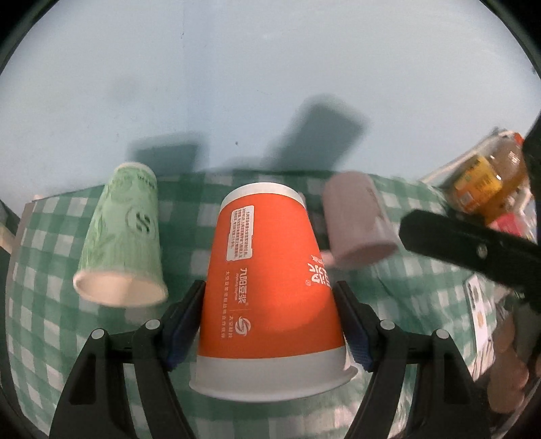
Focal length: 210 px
Find the distance between the surface at column 426, row 128 and the surface at column 333, row 181.
A: 0.38 m
B: 0.19 m
C: 0.74 m
D: 1.45 m
B: 0.19 m
Of the two, the surface at column 190, row 207 and the surface at column 185, row 266, which is closest to the camera?
A: the surface at column 185, row 266
B: the surface at column 190, row 207
A: the surface at column 185, row 266
What's the depth to the surface at column 241, row 168?
A: 0.45 m
B: 0.27 m
B: 0.27 m
